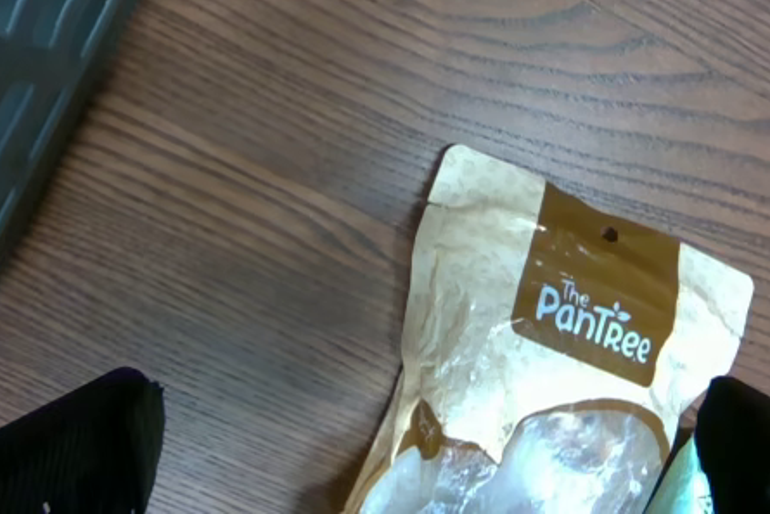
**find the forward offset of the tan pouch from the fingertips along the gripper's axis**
10.4 centimeters

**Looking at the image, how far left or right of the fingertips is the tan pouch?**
6.0 centimeters to the right

